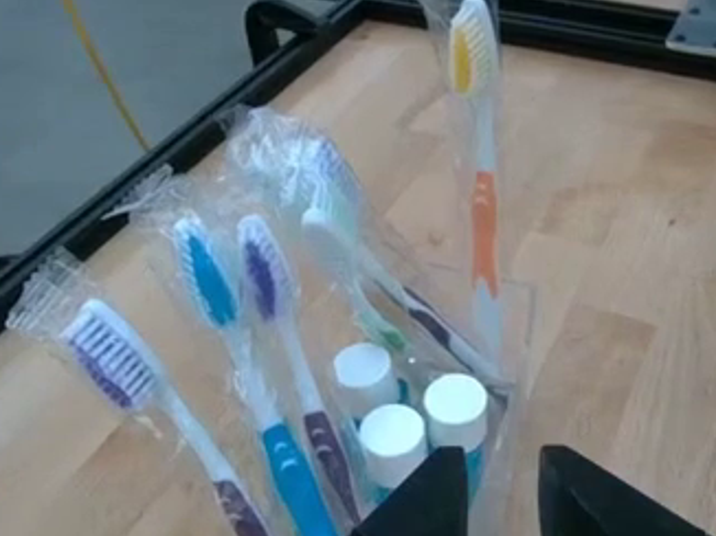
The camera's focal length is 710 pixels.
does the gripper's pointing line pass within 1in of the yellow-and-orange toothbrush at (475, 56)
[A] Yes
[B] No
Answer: [B]
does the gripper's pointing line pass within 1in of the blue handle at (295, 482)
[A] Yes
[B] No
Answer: [B]
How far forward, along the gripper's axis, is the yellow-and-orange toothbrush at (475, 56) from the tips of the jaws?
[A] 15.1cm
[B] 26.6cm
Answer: [A]
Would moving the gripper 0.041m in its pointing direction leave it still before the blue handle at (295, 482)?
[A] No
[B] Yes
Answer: [B]
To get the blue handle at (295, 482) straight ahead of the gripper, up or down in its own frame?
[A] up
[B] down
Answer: [B]
